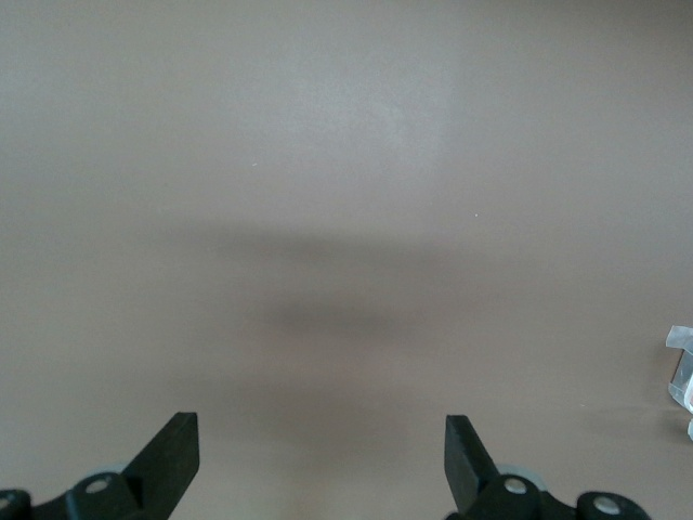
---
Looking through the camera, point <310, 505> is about 0.609 metres away.
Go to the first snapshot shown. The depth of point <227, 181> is 0.506 metres.
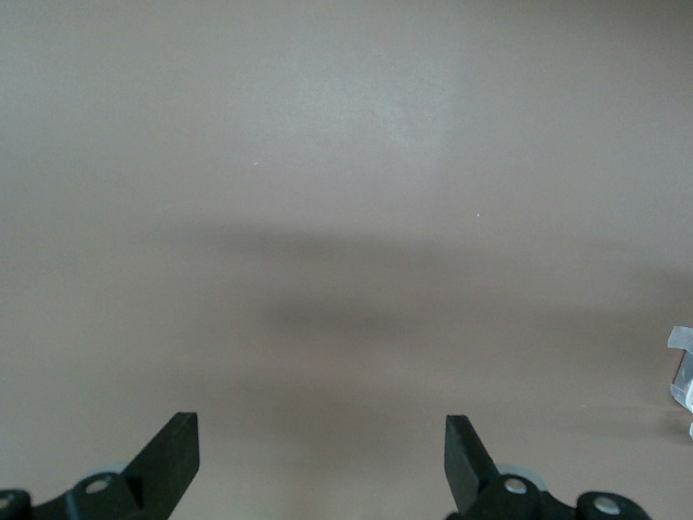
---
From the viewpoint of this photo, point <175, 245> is 0.521 metres away.
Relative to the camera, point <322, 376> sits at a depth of 0.562 metres.
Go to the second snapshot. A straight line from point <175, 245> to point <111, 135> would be 0.148 metres long.
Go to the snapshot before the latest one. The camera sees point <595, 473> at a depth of 0.601 metres.
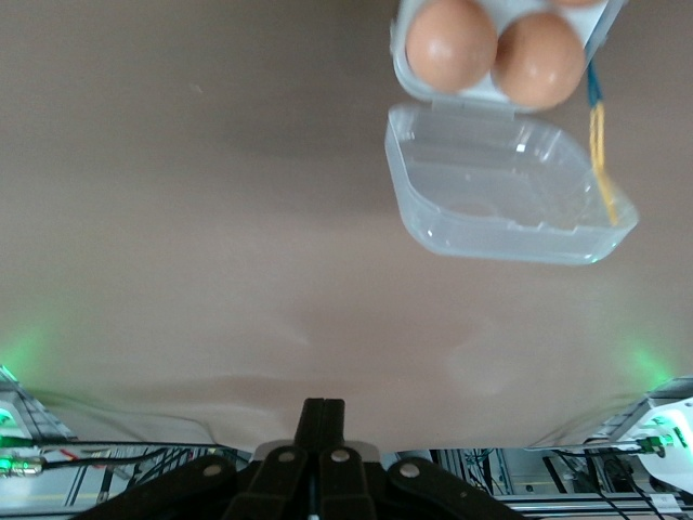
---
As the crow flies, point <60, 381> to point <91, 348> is 0.093 metres.
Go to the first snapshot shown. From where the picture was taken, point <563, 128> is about 0.495 metres away.
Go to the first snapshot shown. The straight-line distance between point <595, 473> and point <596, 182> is 0.417 metres.
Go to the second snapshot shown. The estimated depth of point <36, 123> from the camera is 0.487 metres.
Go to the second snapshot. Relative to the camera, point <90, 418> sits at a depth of 0.574 metres.
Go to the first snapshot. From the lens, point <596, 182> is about 0.510 metres away.
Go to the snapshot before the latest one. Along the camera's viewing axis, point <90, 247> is 0.520 metres out.
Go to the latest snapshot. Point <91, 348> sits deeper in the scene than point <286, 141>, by 0.160 metres.
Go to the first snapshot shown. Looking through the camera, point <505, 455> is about 0.593 metres away.
